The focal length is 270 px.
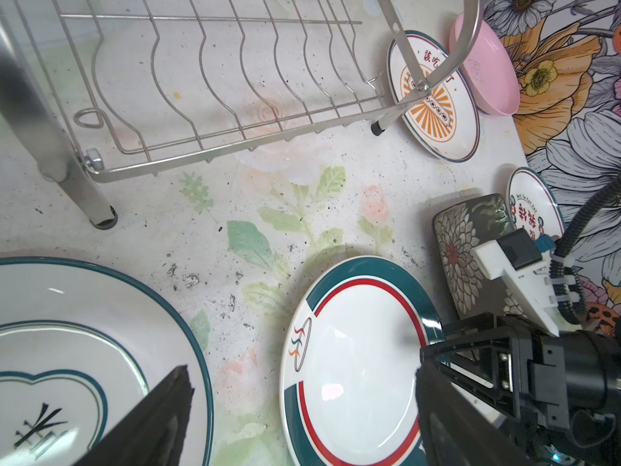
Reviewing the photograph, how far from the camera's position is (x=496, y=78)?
1.745ft

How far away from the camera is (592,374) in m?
0.218

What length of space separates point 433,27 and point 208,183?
0.508 meters

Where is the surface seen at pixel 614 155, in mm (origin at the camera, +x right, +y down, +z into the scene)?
(575, -136, 522)

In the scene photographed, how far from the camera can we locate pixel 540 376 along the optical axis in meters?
0.213

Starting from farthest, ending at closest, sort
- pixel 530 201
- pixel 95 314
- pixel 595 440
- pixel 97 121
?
pixel 530 201
pixel 595 440
pixel 97 121
pixel 95 314

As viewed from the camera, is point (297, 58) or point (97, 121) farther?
point (297, 58)

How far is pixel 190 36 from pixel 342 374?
0.330m

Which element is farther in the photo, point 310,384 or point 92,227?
point 310,384

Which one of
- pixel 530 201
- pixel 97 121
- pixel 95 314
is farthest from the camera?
pixel 530 201

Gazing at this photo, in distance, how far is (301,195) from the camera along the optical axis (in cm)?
27.7

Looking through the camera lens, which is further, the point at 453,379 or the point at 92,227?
the point at 453,379

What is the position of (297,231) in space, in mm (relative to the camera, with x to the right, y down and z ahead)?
(-14, -2, 267)

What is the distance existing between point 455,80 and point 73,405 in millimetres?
586

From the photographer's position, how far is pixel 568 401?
0.224 metres

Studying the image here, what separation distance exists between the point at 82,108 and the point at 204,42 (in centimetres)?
12.1

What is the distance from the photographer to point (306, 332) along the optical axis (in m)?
0.247

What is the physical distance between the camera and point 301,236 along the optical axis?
10.55 inches

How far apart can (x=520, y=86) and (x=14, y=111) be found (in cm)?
83.7

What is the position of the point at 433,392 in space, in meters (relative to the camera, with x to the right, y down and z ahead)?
(0.038, 0.046, 0.086)

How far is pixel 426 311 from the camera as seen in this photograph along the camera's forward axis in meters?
0.320

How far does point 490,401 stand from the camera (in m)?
0.233

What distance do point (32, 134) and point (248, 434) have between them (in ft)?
0.721
